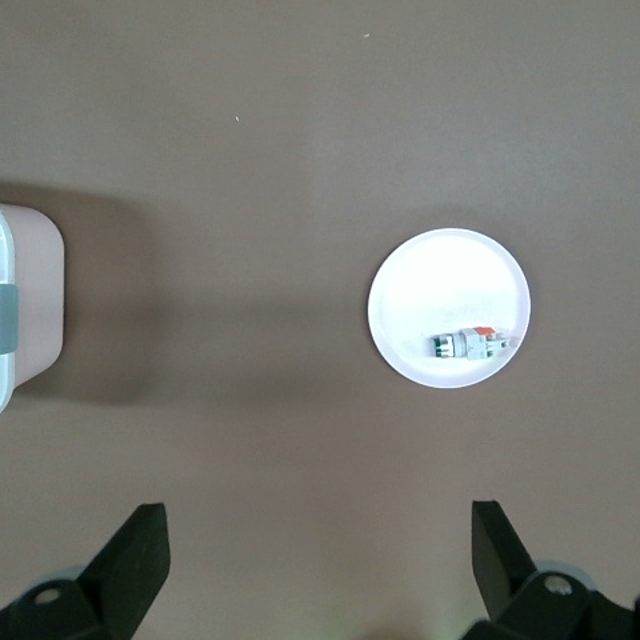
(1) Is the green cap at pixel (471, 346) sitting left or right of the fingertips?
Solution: right
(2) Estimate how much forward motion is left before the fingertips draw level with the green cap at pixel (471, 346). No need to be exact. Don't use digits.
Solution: forty-one centimetres
